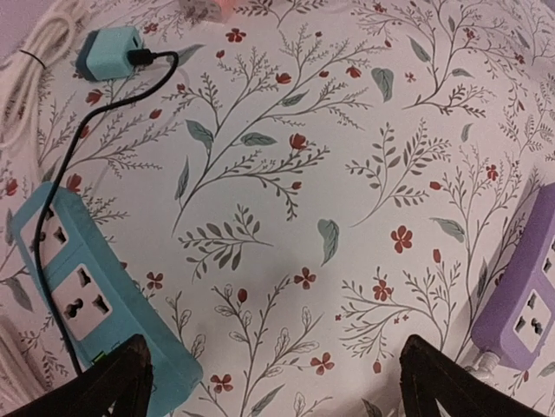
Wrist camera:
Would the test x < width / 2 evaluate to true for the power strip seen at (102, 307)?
Yes.
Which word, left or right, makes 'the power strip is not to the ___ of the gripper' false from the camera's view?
Left.
